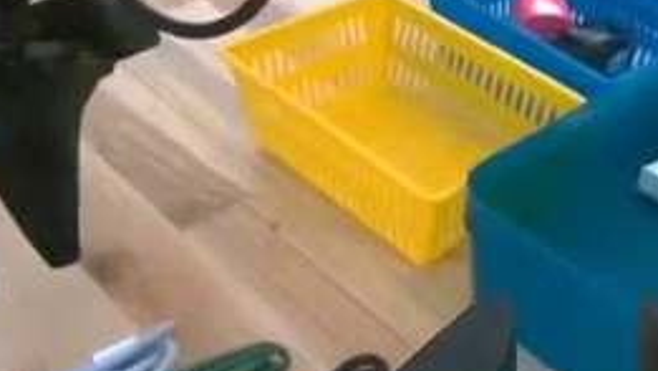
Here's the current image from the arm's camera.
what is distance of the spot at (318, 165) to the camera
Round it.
Around 40 centimeters.
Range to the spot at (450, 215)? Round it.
Approximately 35 centimeters.
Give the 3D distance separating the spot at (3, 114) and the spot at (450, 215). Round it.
Somewhere around 18 centimeters.
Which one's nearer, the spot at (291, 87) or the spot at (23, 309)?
The spot at (23, 309), by the look of it.
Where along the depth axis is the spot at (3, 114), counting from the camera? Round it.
The depth is 33 centimeters.
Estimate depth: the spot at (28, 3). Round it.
Maybe 31 centimeters.
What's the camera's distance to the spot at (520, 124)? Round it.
42 centimeters or so.
